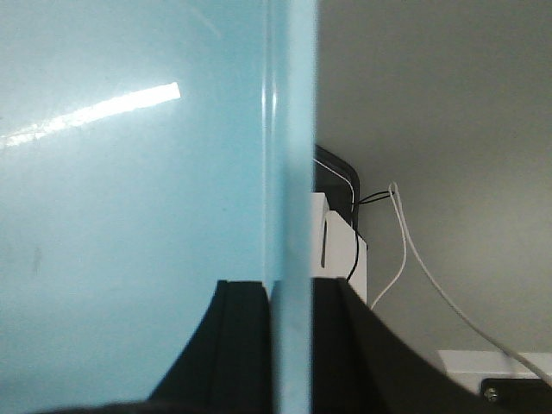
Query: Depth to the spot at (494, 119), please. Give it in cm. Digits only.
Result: 98.4
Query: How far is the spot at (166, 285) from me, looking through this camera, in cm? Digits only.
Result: 18.0
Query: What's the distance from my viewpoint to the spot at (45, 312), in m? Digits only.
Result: 0.178
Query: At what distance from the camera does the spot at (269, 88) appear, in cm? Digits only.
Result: 17.4
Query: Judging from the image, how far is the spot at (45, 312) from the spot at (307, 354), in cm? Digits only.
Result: 13.9
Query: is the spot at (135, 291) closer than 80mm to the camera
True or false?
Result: False.
